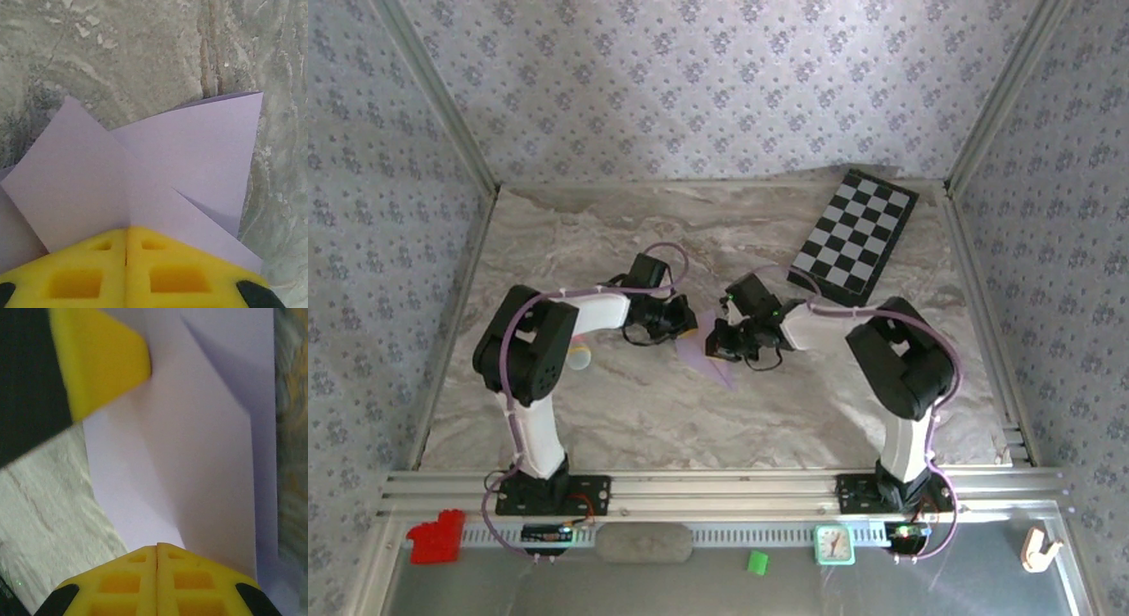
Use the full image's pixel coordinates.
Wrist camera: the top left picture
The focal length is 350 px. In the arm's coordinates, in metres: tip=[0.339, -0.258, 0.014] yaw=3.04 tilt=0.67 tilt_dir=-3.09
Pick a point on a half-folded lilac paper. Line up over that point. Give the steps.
Half-folded lilac paper: at (185, 142)
Spot straight below the gripper: (122, 246)
Offset right in the image ~ 0.020 m
Offset up in the image ~ 0.025 m
Image right, in the arm's axes = (cos(yaw), sin(yaw)) = (cos(3.04), sin(3.04)) = (-0.995, 0.101)
Image up, in the arm's axes = (-sin(yaw), cos(yaw)) = (-0.101, -0.995)
Move = offset right * image right + offset up * image up = 0.020 * (-0.995, 0.101) + 0.025 * (-0.101, -0.995) = (-0.022, -0.023) m
New position = tip + move = (0.339, -0.258) + (-0.022, -0.023) = (0.317, -0.281) m
Length of the move = sqrt((-0.022)**2 + (-0.023)**2) = 0.032 m
Already lined up (within 0.02 m)? 0.032 >= 0.02, so no
